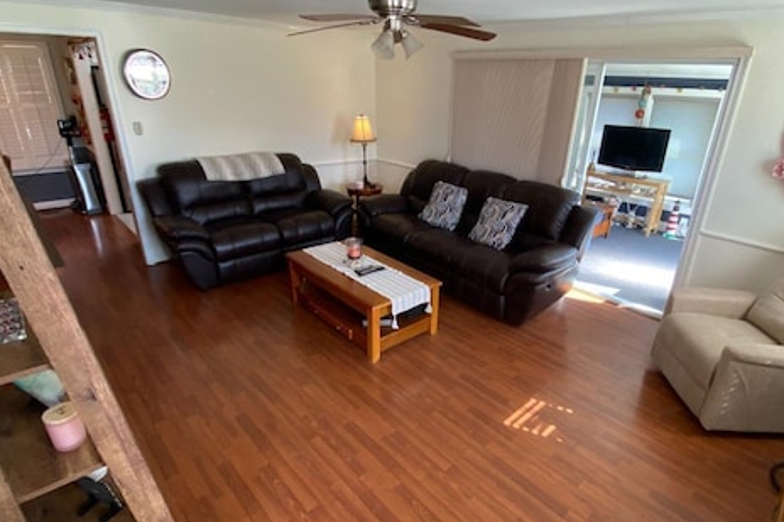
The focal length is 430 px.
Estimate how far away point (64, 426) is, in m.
1.174
